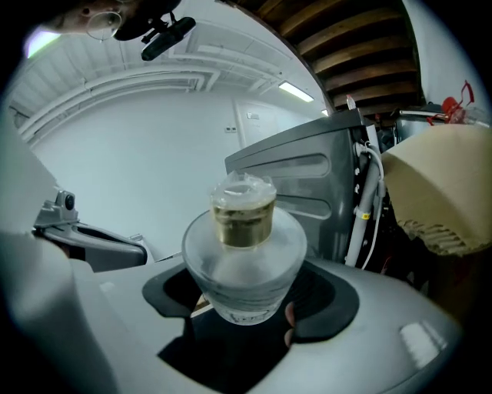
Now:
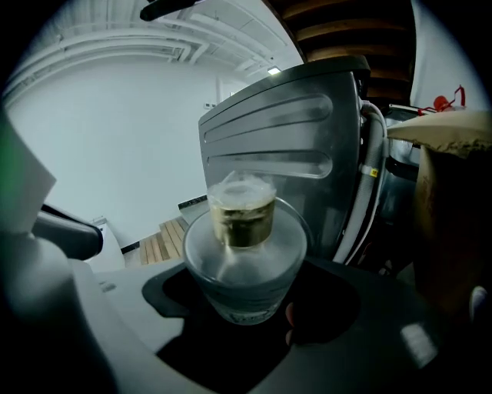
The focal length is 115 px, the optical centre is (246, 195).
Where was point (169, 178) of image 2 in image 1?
[199, 199]
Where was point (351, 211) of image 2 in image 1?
[350, 243]
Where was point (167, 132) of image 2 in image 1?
[195, 158]
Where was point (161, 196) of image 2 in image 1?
[192, 215]
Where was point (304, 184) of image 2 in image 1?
[312, 222]
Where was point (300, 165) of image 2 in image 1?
[309, 207]
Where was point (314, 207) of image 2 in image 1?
[321, 239]
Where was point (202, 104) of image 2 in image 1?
[223, 128]
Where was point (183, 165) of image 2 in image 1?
[211, 186]
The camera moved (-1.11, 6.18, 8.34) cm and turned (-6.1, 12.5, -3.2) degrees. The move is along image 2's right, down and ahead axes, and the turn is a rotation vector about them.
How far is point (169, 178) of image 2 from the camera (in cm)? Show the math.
Same point in image 1: (199, 199)
Lens distortion: too large to triangulate
Depth ≈ 142.6 cm
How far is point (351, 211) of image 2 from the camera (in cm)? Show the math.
Same point in image 1: (350, 243)
Lens distortion: too large to triangulate
Depth ≈ 15.5 cm
